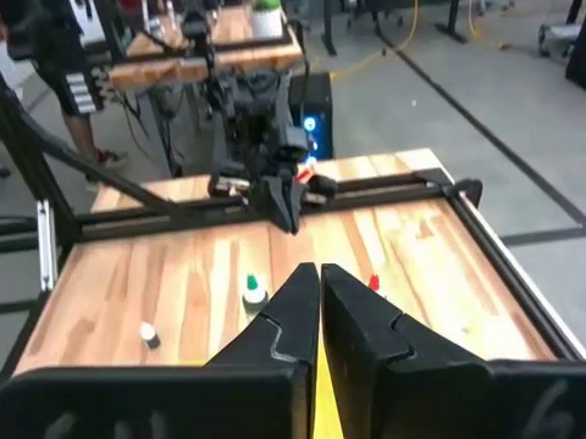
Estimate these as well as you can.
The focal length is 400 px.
What's the depth to pixel [145, 233], in m?
=> The z-distance from the camera to pixel [145, 233] is 0.761m.
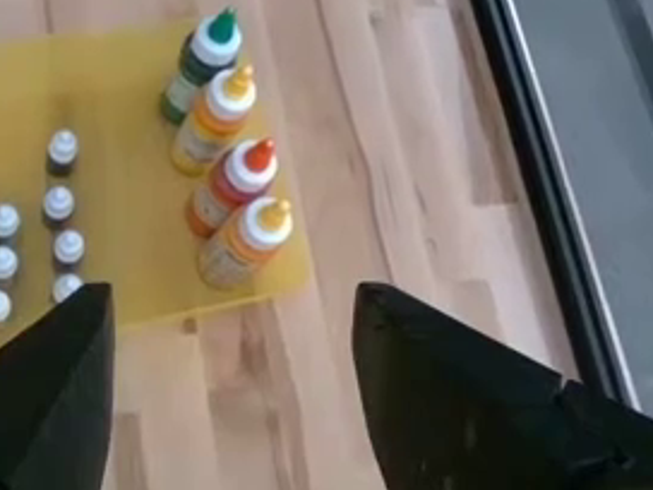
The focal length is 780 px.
What's the depth to pixel [169, 263], in m?
=> The z-distance from the camera to pixel [169, 263] is 0.506m.
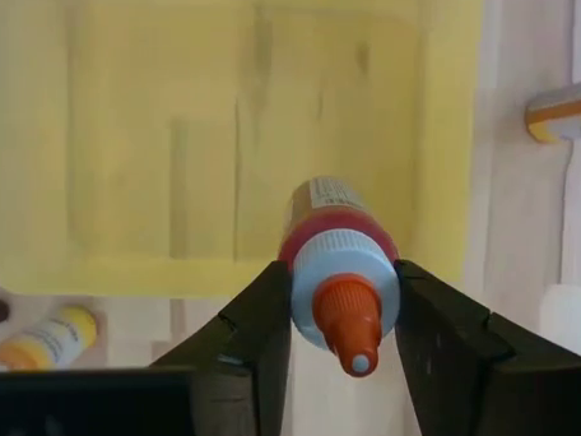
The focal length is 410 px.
What's the depth to pixel [373, 210], in m?
=> The z-distance from the camera to pixel [373, 210] is 0.285m.
